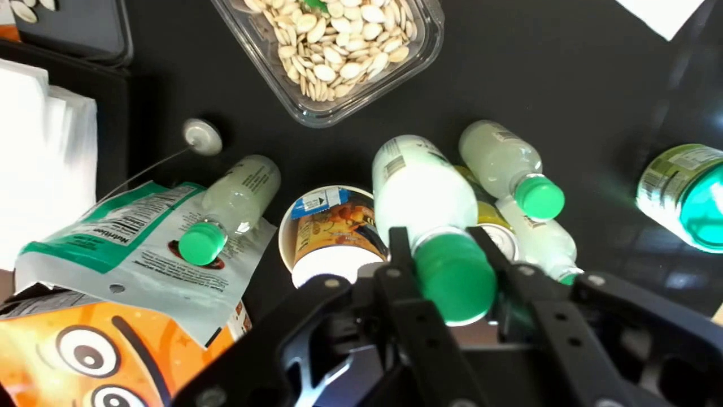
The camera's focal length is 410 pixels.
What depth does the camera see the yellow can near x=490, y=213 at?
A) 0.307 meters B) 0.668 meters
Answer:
A) 0.307 meters
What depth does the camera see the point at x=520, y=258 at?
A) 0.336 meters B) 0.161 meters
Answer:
A) 0.336 meters
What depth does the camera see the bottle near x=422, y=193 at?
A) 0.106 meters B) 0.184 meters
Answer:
B) 0.184 meters
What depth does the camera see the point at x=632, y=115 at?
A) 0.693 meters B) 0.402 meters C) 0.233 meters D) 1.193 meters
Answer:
B) 0.402 meters
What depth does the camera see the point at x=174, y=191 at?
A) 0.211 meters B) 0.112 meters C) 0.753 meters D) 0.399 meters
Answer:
D) 0.399 meters
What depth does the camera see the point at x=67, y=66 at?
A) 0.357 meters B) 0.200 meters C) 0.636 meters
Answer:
A) 0.357 meters
